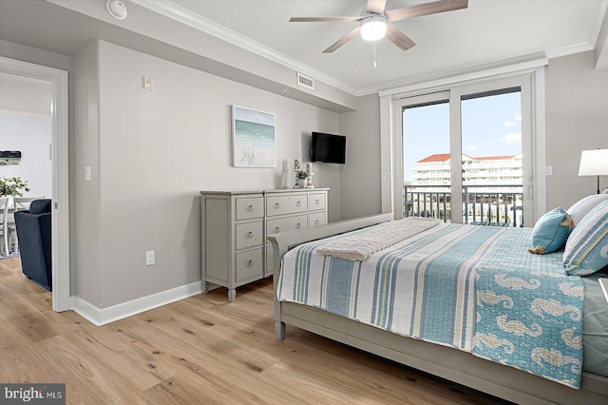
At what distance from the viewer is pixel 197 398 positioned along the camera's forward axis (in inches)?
64.9

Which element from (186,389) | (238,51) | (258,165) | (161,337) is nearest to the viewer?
(186,389)

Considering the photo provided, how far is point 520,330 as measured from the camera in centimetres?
137

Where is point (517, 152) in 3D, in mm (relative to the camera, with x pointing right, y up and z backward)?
(2597, 607, -4000)

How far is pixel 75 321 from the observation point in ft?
8.55

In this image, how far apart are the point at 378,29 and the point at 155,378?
9.23ft

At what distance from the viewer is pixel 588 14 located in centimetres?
287

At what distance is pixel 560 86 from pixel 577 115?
37 centimetres

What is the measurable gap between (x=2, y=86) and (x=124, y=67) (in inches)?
126

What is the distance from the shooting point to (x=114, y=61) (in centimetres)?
264

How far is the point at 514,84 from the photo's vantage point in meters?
3.93

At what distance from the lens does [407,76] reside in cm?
442

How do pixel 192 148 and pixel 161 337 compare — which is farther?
pixel 192 148

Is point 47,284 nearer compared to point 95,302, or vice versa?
point 95,302

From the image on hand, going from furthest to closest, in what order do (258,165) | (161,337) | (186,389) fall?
(258,165) → (161,337) → (186,389)

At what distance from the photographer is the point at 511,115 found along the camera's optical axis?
4.04 m

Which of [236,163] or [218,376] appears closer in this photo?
[218,376]

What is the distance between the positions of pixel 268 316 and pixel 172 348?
2.54 ft

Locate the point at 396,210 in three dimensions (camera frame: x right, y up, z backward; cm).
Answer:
(139, -12, -493)

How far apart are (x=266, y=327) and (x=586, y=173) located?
313 cm

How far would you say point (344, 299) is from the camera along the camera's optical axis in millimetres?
1878

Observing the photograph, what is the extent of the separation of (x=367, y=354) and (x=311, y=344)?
37 centimetres

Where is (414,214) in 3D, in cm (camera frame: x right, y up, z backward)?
(173, -19, -513)
